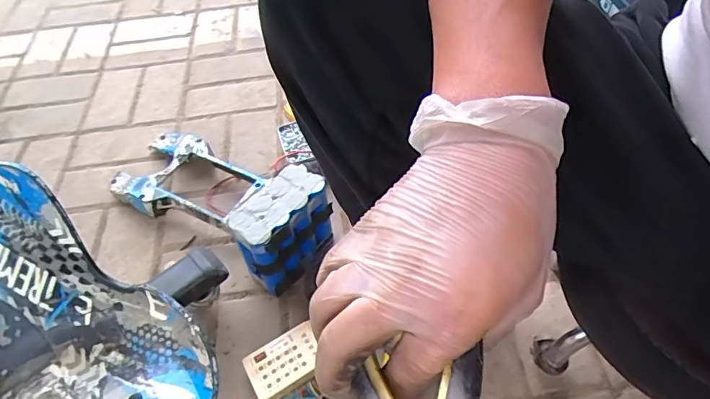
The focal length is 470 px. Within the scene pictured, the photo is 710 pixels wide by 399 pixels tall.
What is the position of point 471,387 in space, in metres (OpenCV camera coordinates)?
(0.046, 0.074, 0.186)

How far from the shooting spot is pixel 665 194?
31.8 cm

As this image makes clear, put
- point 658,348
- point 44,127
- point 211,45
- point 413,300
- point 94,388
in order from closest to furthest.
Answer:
point 413,300, point 658,348, point 94,388, point 44,127, point 211,45

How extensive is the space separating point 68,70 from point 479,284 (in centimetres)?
107.7

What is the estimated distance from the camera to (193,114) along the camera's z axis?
90.7 centimetres

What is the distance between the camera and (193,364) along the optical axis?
0.457 meters

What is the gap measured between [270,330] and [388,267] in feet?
1.594

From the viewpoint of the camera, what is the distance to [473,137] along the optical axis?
0.208m

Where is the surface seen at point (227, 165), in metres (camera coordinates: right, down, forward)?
(-0.208, -0.056, 0.774)

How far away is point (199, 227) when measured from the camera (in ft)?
2.466

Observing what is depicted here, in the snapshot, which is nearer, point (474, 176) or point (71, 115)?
point (474, 176)

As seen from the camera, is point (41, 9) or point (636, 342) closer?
point (636, 342)

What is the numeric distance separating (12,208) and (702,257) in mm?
574

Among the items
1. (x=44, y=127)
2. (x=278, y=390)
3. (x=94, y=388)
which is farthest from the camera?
(x=44, y=127)

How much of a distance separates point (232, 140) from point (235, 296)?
31.2 centimetres

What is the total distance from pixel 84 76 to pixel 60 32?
0.548 ft

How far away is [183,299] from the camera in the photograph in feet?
1.830

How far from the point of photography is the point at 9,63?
1003 mm

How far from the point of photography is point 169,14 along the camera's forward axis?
1.078 meters

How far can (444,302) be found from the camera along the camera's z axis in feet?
0.605

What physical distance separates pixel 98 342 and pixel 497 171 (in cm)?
47.8

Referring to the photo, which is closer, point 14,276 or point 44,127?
point 14,276

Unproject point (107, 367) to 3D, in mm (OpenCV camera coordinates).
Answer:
(-248, 169, 476)
